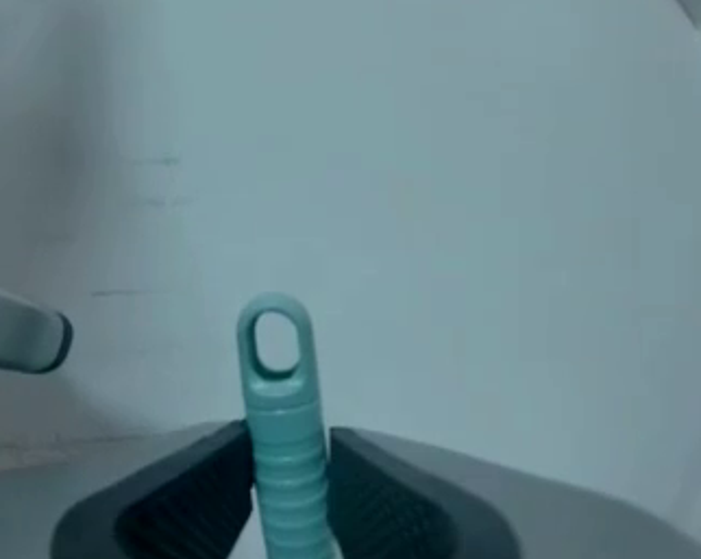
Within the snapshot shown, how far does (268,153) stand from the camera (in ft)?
0.72

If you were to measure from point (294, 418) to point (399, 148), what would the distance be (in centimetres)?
21.7

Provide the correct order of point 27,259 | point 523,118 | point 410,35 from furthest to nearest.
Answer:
point 523,118
point 410,35
point 27,259

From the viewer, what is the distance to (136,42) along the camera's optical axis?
0.596ft

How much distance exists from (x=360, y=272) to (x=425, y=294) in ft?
0.19

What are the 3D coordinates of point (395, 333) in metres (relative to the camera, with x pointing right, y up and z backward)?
(0.035, -0.042, -0.255)

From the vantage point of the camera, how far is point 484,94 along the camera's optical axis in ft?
0.89

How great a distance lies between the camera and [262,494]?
0.10 m

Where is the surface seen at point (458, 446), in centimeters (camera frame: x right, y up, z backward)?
(9.9, -14.9, -28.0)

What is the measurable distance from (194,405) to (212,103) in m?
0.22

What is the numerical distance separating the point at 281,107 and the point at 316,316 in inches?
6.17

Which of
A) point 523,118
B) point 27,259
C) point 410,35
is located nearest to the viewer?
point 27,259

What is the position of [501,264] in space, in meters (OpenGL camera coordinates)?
(0.133, 0.012, -0.282)

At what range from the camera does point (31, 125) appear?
0.16 m

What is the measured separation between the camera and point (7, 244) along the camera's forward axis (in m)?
0.16

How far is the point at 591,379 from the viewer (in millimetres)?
331

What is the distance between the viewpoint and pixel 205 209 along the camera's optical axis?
0.684ft

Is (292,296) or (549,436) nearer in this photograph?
(292,296)

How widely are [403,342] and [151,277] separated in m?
0.19

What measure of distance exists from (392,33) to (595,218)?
0.918ft

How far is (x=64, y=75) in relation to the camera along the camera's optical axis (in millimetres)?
166

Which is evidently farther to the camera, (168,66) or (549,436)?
(549,436)

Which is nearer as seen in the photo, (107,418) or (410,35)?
(107,418)
